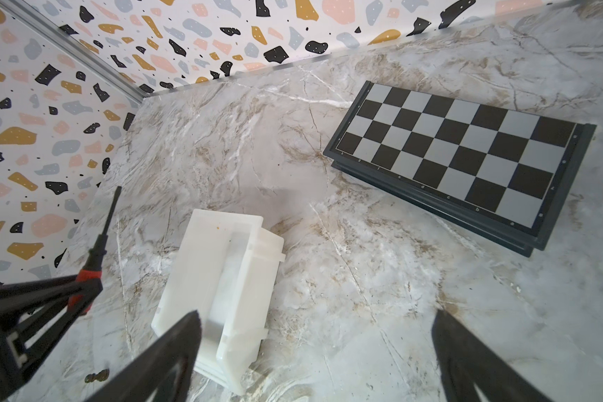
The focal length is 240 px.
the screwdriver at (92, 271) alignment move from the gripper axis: Left: 22 cm; down: 9 cm.
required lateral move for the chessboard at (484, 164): Right.
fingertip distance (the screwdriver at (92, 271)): 27 cm.
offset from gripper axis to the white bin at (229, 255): Left: 14 cm; down: 17 cm.
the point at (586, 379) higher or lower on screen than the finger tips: Lower.
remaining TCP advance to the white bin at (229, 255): 23 cm.
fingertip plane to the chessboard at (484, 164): 16 cm.
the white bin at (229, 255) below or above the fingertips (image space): Above.
